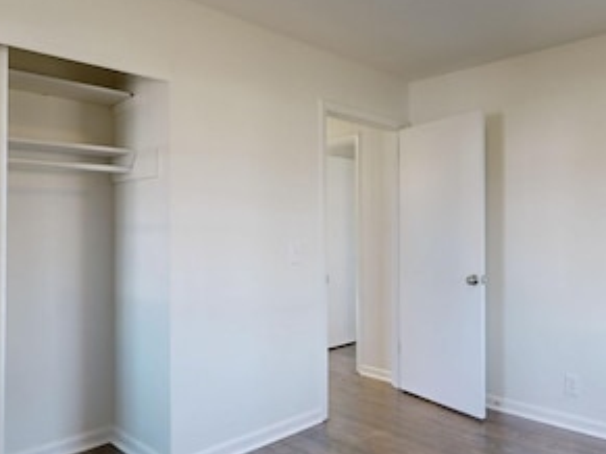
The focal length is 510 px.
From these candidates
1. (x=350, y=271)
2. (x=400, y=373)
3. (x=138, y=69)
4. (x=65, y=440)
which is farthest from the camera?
(x=350, y=271)

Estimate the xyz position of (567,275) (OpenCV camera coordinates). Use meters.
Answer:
(1.69, 0.31, 3.05)

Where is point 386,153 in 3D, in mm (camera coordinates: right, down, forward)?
(726, -612, 4207)

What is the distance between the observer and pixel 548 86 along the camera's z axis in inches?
124

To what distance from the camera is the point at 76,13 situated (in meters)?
2.44

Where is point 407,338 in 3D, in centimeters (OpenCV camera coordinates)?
(83, 86, 387)

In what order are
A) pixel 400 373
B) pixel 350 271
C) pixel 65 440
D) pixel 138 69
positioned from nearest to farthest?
pixel 138 69 < pixel 65 440 < pixel 400 373 < pixel 350 271

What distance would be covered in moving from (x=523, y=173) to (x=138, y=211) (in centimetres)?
240

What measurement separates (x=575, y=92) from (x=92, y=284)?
3144 millimetres

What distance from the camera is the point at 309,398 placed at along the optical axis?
331 centimetres

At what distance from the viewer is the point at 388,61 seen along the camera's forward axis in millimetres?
3559

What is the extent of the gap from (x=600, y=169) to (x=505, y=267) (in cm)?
90

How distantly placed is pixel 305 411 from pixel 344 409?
1.41 ft

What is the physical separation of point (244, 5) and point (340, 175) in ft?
10.1

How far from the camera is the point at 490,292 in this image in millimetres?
3470

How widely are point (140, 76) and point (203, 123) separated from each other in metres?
0.37

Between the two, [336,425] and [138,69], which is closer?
[138,69]

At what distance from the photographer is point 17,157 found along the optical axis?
2957mm

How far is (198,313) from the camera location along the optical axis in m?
2.81

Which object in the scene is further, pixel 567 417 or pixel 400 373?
pixel 400 373

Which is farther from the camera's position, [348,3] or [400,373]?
[400,373]

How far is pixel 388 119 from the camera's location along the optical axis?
3867 millimetres

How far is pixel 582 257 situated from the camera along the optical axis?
297 cm
